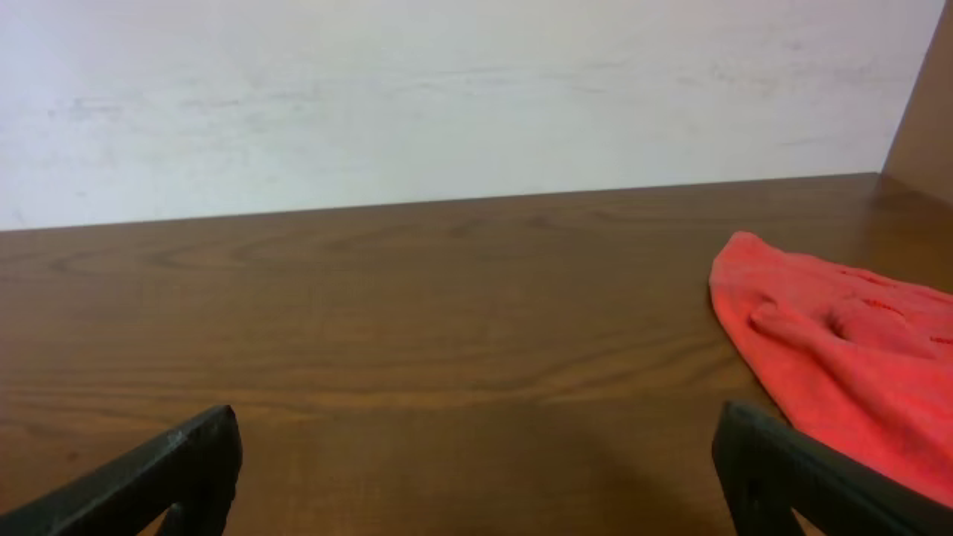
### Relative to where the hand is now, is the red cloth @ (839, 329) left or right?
right

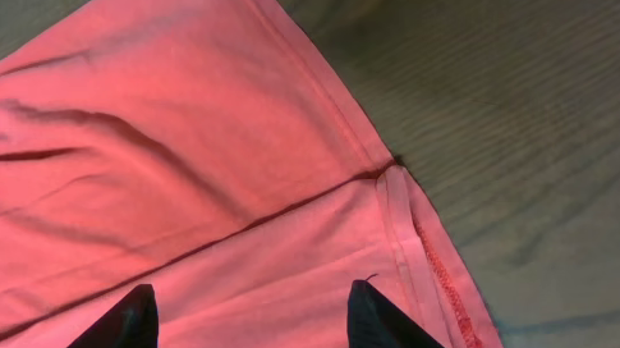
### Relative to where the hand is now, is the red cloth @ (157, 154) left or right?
left

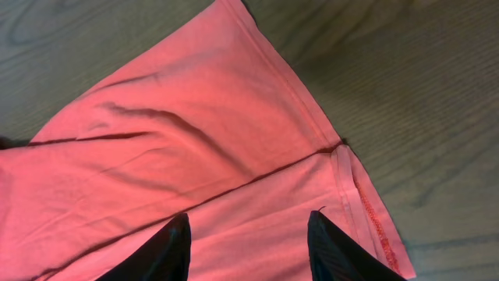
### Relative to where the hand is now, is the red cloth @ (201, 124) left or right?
left

